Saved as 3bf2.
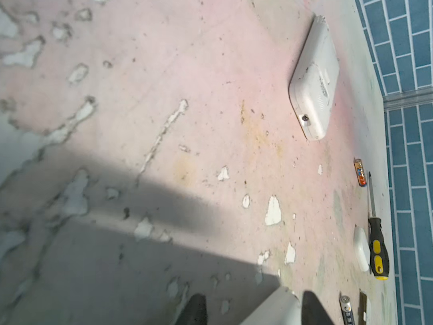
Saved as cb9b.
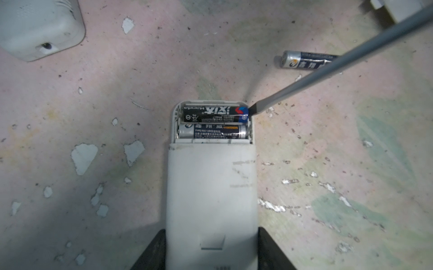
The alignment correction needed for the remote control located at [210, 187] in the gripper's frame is 0.0 inches right and 1.2 inches up.
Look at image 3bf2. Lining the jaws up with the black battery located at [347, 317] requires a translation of 3.8 inches right and 6.7 inches down.
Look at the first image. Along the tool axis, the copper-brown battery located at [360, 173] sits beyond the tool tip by 10.7 inches.
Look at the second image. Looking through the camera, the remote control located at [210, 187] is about 3.4 inches away.
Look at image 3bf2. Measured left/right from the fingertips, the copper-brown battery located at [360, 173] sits 6.4 inches right.
